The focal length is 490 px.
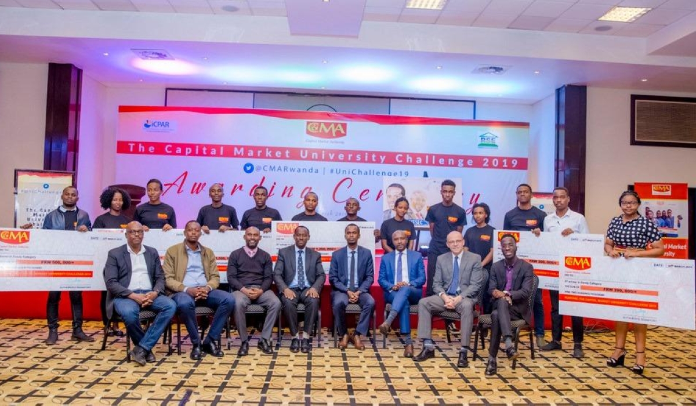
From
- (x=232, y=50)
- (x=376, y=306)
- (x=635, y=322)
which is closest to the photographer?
(x=635, y=322)

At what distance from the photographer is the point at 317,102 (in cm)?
977

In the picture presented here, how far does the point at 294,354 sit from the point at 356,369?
802 mm

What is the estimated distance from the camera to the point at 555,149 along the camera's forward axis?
9008 millimetres

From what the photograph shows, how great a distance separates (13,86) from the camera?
8336mm

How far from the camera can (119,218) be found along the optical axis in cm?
580

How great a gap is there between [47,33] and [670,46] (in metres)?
8.79

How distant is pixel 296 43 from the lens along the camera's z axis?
7090mm

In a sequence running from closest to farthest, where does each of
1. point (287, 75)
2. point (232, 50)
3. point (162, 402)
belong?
point (162, 402)
point (232, 50)
point (287, 75)

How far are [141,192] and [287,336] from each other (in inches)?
161

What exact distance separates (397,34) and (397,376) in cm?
484

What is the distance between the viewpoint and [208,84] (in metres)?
9.53

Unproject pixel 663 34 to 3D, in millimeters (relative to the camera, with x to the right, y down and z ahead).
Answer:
(4516, -2414, 7082)

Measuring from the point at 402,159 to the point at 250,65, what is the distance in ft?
10.0

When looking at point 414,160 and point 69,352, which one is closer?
point 69,352

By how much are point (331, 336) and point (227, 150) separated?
13.4ft

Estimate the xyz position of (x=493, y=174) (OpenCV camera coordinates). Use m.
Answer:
(2.63, -0.51, 8.95)

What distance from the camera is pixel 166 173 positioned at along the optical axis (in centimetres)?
848

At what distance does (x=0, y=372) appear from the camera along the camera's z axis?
4.24 metres

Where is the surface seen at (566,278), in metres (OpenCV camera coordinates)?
(2.25, 0.77, 5.09)

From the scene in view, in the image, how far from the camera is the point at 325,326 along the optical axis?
6.48 m

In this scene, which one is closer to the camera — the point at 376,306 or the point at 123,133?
the point at 376,306

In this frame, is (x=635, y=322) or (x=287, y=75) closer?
(x=635, y=322)
